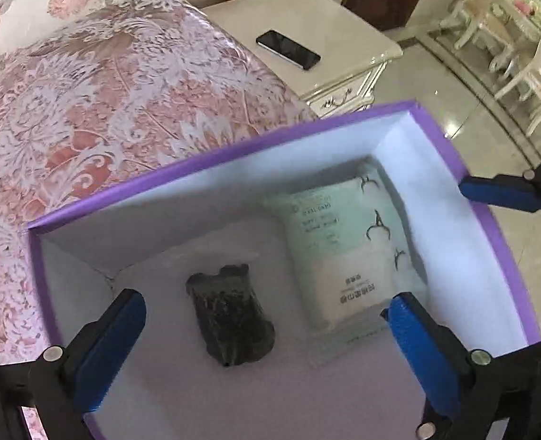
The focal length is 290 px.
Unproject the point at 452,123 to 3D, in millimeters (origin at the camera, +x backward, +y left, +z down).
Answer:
(-1503, -1151, -593)

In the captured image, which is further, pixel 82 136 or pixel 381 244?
pixel 82 136

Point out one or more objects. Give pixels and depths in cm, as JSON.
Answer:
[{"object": "cream nightstand", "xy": [318, 37], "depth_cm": 72.4}, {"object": "pink floral bedspread", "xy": [80, 108], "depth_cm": 25.2}, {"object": "mint-and-white cotton tissue pack", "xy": [346, 248], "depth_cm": 19.2}, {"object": "phone", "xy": [287, 49], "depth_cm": 66.4}, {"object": "purple-rimmed box", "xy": [195, 161], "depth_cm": 12.4}]

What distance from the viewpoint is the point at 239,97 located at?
287 millimetres

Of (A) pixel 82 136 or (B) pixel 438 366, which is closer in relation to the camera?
(B) pixel 438 366

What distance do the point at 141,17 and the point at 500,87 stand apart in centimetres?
299.4

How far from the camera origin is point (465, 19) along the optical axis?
178.3 cm

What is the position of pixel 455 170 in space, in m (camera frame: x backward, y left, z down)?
(-0.162, -0.121, -0.031)

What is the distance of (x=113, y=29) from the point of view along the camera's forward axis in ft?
1.00

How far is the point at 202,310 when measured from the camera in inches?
7.47

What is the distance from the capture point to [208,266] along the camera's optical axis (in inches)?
8.36

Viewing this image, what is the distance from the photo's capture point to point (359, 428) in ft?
0.61

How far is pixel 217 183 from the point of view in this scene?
0.15m

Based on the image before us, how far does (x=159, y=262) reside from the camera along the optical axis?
0.678ft

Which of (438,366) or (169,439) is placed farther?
(169,439)

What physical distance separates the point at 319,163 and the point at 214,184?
0.07 metres

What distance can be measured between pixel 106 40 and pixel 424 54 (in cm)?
226.0

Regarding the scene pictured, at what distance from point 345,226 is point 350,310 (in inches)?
2.24
